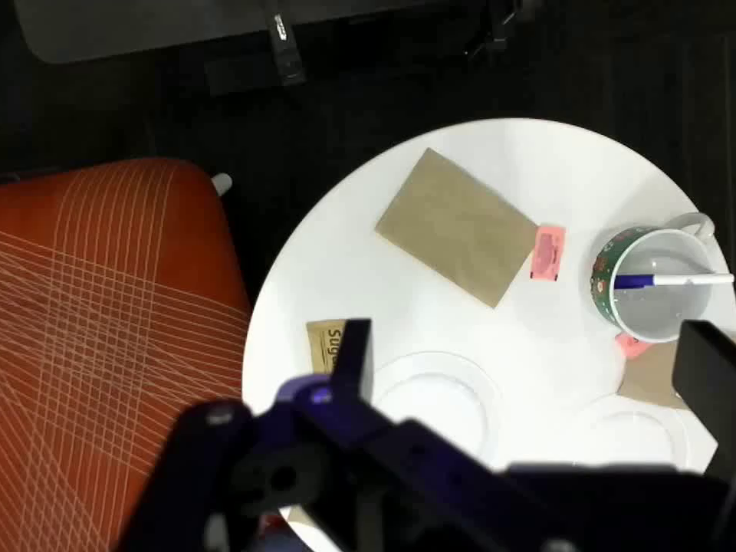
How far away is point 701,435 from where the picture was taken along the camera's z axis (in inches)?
27.09

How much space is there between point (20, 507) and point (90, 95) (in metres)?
0.809

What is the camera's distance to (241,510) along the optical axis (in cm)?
10.8

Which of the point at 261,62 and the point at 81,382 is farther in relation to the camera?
the point at 261,62

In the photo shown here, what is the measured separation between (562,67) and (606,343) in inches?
33.93

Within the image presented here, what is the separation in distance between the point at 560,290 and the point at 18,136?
1177 millimetres

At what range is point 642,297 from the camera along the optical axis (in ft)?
2.055

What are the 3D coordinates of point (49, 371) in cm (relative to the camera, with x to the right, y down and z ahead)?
(-47.9, 14.5, 89.9)

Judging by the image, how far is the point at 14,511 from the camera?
0.935 meters

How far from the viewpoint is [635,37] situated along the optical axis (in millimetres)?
1279

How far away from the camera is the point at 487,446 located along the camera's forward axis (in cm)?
66.3

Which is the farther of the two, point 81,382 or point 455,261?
point 81,382

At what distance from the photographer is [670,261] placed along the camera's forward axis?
60.3 cm

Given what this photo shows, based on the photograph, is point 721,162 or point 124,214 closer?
point 124,214

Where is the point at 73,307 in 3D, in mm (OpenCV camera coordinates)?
(-438, 48, 885)

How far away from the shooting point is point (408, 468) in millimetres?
86

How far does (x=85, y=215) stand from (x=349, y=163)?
585 mm

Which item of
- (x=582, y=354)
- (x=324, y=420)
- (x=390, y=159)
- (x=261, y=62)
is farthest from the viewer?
(x=261, y=62)

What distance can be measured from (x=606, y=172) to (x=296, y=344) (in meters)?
0.396

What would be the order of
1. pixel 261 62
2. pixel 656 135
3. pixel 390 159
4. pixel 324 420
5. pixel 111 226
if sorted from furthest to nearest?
1. pixel 656 135
2. pixel 261 62
3. pixel 111 226
4. pixel 390 159
5. pixel 324 420

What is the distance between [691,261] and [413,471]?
0.592 meters

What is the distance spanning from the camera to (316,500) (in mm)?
116

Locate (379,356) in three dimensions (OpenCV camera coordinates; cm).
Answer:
(1.3, 9.0, 63.1)
